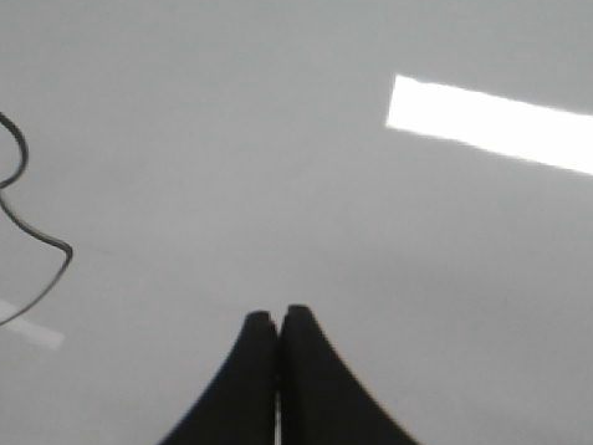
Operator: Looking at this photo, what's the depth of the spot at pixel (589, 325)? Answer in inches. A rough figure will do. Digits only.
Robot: 9
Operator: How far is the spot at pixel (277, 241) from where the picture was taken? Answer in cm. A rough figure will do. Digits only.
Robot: 26
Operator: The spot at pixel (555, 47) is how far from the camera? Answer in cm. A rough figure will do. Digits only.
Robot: 25
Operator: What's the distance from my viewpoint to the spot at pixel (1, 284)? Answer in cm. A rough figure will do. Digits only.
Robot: 27
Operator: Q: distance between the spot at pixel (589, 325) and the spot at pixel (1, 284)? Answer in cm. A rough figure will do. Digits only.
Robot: 24
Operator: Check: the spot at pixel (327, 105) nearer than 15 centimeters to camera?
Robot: No.
